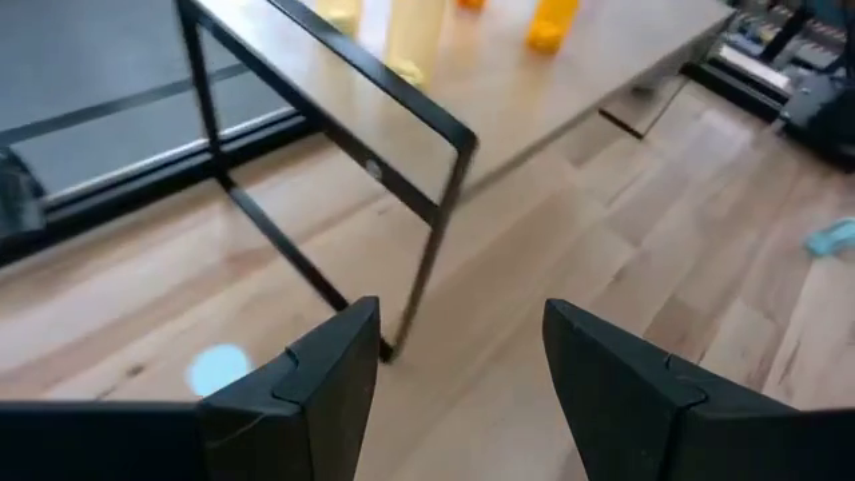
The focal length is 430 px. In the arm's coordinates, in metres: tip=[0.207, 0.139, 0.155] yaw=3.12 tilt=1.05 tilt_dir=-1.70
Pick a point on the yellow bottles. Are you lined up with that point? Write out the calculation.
Yellow bottles: pixel (409, 30)
Where the gripper would land if lowered straight down: (390, 472)
Error right in the picture ≈ -0.021 m (as if seen from straight overhead; perspective puts the point's pixel right of the landing spot)
Error up in the picture ≈ 0.138 m
Picture right, in the arm's axes = (cos(yaw), sin(yaw)) = (cos(3.12), sin(3.12)) = (-1.000, 0.022)
Picture up, in the arm's axes = (-sin(yaw), cos(yaw)) = (-0.022, -1.000)
Move = error right × picture right + error up × picture up = -0.021 × (-1.000, 0.022) + 0.138 × (-0.022, -1.000) = (0.018, -0.138) m
New position = tip + move = (0.207, 0.139) + (0.018, -0.138) = (0.225, 0.001) m
Length of the move = √(0.018² + (-0.138)²) = 0.139 m
Lined up (within 0.02 m)? 0.139 ≥ 0.02, so no
